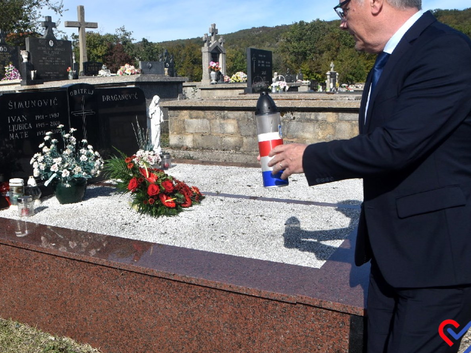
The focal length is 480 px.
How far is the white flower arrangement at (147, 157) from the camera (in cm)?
546.9
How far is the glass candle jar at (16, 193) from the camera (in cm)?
439.5
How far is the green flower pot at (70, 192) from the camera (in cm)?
470.7
